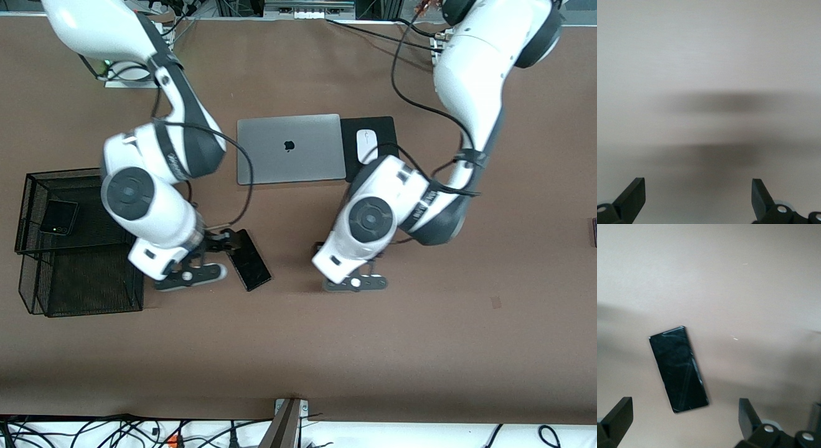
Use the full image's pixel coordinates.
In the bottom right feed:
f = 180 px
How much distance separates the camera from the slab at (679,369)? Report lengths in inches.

13.6 inches.

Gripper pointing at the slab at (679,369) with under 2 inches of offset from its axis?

Yes.

